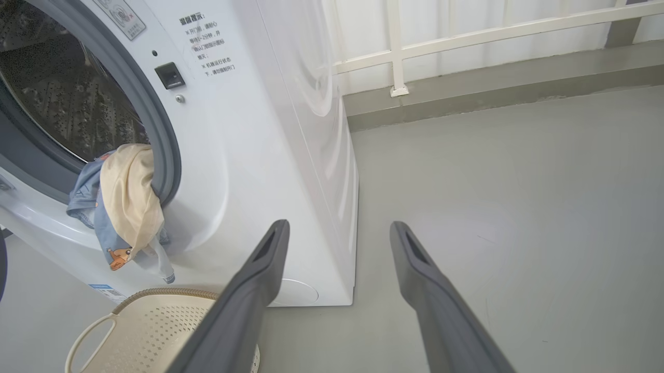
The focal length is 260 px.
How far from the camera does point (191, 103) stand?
0.255 m

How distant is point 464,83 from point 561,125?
1.210 feet

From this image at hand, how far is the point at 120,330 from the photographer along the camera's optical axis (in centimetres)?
44.2

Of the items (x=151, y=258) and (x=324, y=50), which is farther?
(x=324, y=50)

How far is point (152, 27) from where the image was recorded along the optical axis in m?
0.212

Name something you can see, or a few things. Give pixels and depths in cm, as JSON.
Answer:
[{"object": "drum", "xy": [76, 90], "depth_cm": 47.5}, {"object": "low kerb", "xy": [470, 86], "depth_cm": 93.6}]

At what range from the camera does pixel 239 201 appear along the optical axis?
0.312m

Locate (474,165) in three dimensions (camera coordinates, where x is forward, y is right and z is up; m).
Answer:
(0.694, 0.394, 0.055)

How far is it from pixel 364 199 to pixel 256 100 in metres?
0.514

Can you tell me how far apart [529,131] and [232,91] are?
0.855 m

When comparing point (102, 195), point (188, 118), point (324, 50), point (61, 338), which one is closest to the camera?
point (188, 118)

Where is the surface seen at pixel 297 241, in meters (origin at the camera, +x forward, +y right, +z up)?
(0.345, -0.046, -0.076)

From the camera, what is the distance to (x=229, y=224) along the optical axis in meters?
0.341

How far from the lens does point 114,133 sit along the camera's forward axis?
0.539 metres

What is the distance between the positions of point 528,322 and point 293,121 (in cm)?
45.3

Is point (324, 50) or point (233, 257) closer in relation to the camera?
point (233, 257)

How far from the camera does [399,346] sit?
1.318 ft

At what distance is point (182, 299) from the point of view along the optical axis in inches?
17.85
